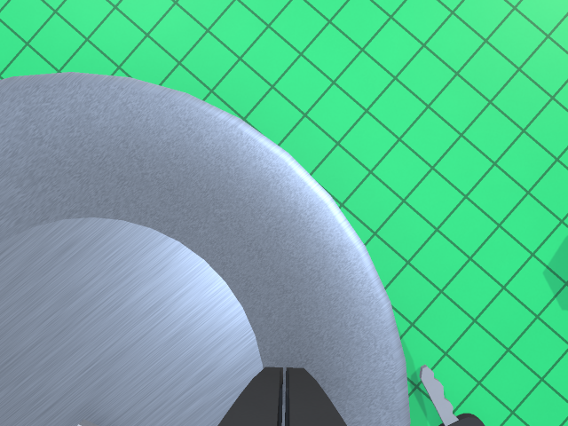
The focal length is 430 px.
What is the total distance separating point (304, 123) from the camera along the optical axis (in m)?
0.159

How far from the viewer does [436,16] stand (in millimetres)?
159

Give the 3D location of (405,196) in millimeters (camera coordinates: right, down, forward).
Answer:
(45, -6, 158)

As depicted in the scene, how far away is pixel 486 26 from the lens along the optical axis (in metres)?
0.158

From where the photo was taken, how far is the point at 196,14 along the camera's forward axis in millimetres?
160

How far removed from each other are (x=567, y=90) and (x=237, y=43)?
0.402 feet

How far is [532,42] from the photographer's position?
158mm

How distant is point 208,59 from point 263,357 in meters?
0.111

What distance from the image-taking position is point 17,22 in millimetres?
162

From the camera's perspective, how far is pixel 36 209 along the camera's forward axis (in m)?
0.154

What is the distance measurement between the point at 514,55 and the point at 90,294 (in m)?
0.178

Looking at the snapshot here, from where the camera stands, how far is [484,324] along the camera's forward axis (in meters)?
0.157

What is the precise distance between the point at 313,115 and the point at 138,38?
0.235ft

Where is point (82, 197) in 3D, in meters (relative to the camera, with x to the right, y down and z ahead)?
(-0.072, -0.006, 0.154)
